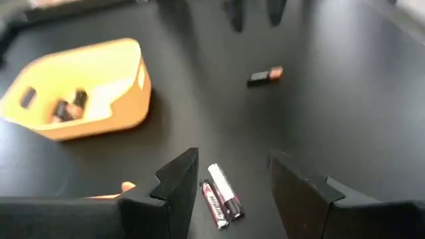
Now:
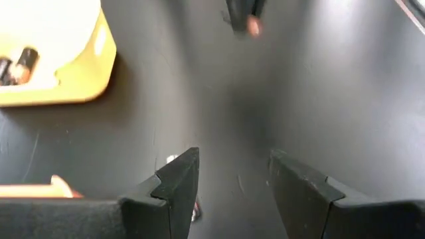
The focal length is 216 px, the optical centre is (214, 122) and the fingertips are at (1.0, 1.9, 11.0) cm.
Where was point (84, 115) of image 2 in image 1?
[130, 140]
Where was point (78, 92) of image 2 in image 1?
[127, 120]
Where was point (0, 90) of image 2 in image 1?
[61, 125]
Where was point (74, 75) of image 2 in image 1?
[126, 105]
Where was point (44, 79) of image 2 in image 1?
[98, 113]
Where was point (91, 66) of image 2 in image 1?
[137, 98]
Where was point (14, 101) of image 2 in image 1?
[73, 133]
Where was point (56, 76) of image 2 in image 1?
[112, 107]
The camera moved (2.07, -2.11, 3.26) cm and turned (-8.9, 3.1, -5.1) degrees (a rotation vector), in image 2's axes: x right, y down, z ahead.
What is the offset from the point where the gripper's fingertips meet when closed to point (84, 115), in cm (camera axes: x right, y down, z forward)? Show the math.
Match in image 1: (130, 140)
Lens distortion: small
Without the rotation = (130, 140) rotated by (8.9, -3.1, 5.1) degrees = (116, 98)
Shift in x = 116 − 84 = 32 px
Pixels from centre = 116 − 214 = -98 px
Depth = (focal length × move right − pixels from centre × move ahead) ÷ shift = (216 × 2.07 − (-98) × 3.26) ÷ 32 = (447.12 − (-319.48)) ÷ 32 = 766.6 ÷ 32 = 24.0 cm
Right of the camera = (x − centre x) × depth ÷ focal length = (84 − 214) × 24.0 ÷ 216 = -14.4 cm
Down from the camera = (y − centre y) × depth ÷ focal length = (115 − 122) × 24.0 ÷ 216 = -0.8 cm
From the fingertips = (right, down, depth) − fingertips = (-14.4, -0.8, 24.0) − (1.0, 1.9, 11.0) = (-15.4, -2.7, 13.0) cm
Between the fingers? no
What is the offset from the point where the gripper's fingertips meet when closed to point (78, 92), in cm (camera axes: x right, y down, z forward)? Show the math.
Match in image 1: (127, 120)
Lens distortion: small
Without the rotation = (127, 120) rotated by (8.9, -3.1, 5.1) degrees = (114, 77)
Shift in x = 114 − 78 = 36 px
Pixels from centre = 114 − 214 = -100 px
Depth = (focal length × move right − pixels from centre × move ahead) ÷ shift = (216 × 2.07 − (-100) × 3.26) ÷ 36 = (447.12 − (-326)) ÷ 36 = 773.12 ÷ 36 = 21.5 cm
Right of the camera ≈ -13.8 cm
Down from the camera ≈ -3.0 cm
From the fingertips = (right, down, depth) − fingertips = (-13.8, -3.0, 21.5) − (1.0, 1.9, 11.0) = (-14.8, -4.9, 10.5) cm
Between the fingers? no
